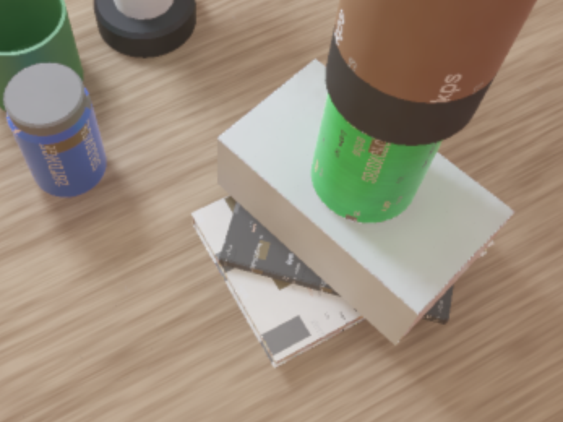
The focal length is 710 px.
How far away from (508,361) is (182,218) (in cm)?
27.7

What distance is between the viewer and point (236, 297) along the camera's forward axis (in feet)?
1.852

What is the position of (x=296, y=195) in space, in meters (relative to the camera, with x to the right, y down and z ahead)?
(0.010, -0.011, 0.498)

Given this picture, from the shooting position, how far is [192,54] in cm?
67.3

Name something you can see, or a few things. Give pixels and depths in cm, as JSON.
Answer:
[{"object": "jar", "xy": [55, 129], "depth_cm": 50.4}, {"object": "box", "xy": [336, 245], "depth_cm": 48.7}]

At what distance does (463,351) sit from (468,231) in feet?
0.377

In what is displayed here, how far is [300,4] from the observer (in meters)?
0.711

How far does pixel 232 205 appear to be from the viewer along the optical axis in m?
0.581

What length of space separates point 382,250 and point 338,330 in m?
0.100

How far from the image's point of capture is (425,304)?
1.538 ft

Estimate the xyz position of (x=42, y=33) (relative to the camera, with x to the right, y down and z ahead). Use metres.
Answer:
(-0.226, -0.168, 0.650)

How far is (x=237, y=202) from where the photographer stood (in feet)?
1.871

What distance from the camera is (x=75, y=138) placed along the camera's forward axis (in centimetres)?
52.3

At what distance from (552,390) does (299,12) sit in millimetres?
407

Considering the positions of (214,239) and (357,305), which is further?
(214,239)

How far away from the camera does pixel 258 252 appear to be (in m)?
0.552
